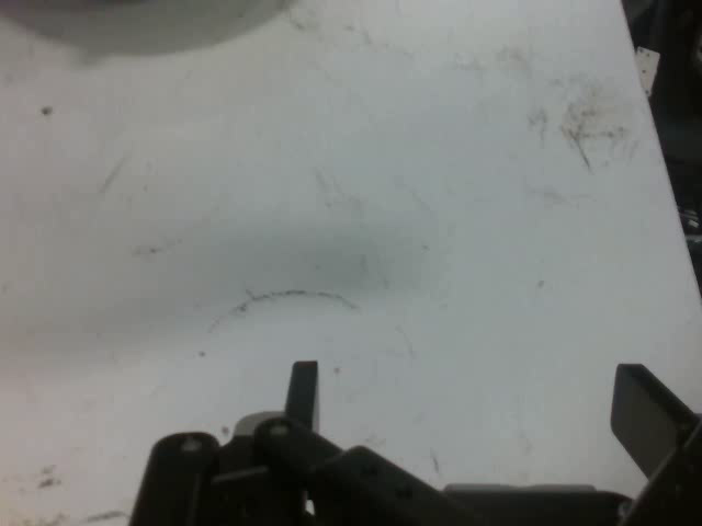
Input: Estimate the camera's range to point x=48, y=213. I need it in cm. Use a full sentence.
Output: The distance from the camera to point x=48, y=213 is 28 centimetres.
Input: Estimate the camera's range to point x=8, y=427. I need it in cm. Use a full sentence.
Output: The distance from the camera to point x=8, y=427 is 27 centimetres.
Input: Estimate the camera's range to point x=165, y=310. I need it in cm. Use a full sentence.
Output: The distance from the camera to point x=165, y=310 is 28 centimetres.
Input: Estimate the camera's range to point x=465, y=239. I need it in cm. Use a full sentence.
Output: The distance from the camera to point x=465, y=239 is 29 centimetres.
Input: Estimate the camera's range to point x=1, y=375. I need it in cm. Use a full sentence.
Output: The distance from the camera to point x=1, y=375 is 27 centimetres.
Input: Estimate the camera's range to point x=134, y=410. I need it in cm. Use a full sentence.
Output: The distance from the camera to point x=134, y=410 is 28 centimetres.
